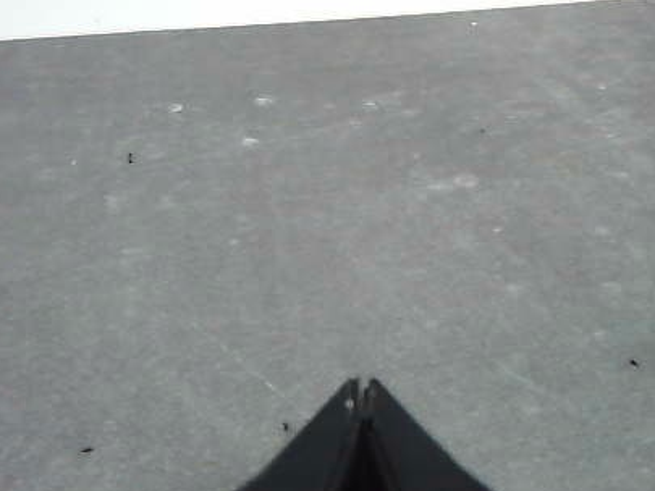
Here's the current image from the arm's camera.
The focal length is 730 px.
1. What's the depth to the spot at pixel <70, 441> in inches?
Around 11 in
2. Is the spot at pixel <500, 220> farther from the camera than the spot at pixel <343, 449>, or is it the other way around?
The spot at pixel <500, 220>
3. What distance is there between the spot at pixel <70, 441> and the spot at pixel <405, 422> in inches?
Around 8 in
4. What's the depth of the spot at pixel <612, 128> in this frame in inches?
Around 19 in
